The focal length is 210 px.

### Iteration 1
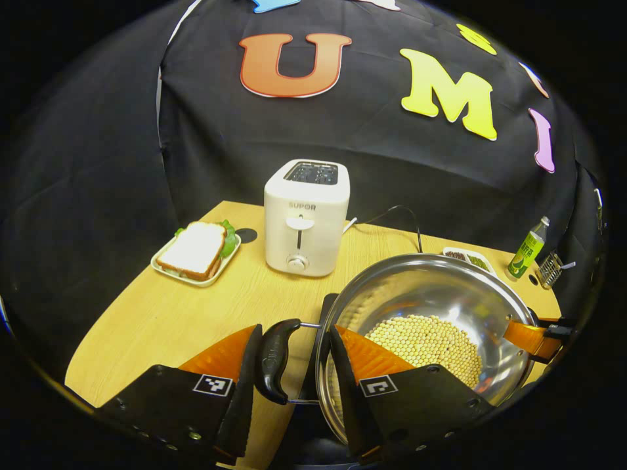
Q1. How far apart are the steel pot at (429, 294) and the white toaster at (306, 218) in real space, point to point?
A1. 19.2 centimetres


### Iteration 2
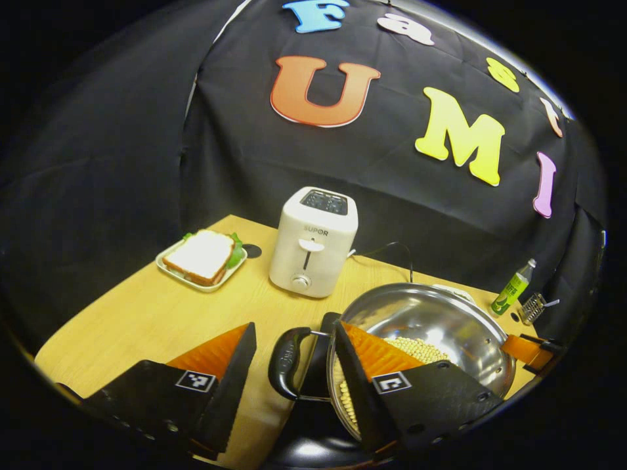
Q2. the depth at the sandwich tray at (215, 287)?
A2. 27.5 centimetres

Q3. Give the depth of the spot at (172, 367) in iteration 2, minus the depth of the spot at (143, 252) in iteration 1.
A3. -44.2 centimetres

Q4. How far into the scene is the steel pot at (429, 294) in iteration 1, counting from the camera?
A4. 22.6 centimetres

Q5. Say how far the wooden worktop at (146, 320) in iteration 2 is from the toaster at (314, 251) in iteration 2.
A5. 26.0 centimetres

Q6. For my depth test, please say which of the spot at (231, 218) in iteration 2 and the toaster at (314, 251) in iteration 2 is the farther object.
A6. the spot at (231, 218) in iteration 2

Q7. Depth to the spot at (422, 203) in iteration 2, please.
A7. 55.6 centimetres

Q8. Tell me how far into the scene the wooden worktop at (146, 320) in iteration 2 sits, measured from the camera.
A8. 18.6 centimetres

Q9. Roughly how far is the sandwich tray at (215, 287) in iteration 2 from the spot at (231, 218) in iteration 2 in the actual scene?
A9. 32.7 centimetres

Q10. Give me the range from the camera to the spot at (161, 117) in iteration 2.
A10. 40.0 centimetres

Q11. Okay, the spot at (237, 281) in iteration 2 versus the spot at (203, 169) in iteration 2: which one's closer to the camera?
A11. the spot at (237, 281) in iteration 2

